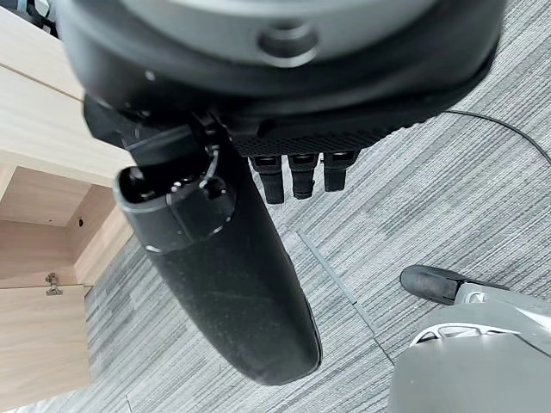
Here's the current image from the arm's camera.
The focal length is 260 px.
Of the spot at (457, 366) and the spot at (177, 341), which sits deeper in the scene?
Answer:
spot at (177, 341)
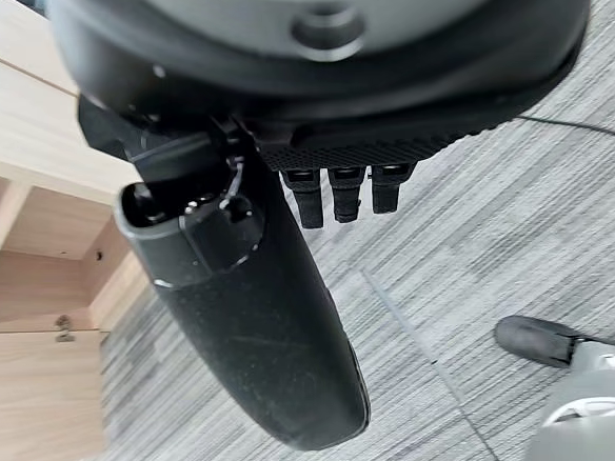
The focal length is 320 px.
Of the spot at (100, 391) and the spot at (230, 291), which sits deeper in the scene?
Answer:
spot at (100, 391)
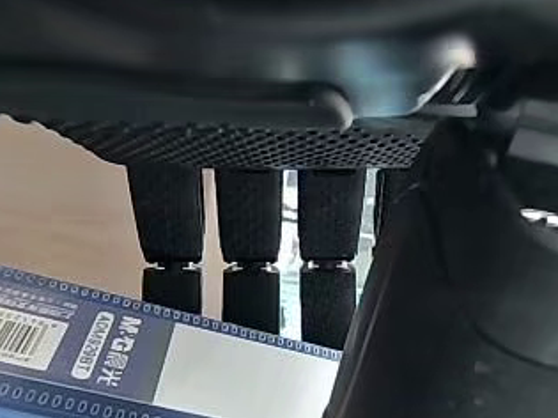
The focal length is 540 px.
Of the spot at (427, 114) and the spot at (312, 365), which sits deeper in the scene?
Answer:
spot at (312, 365)
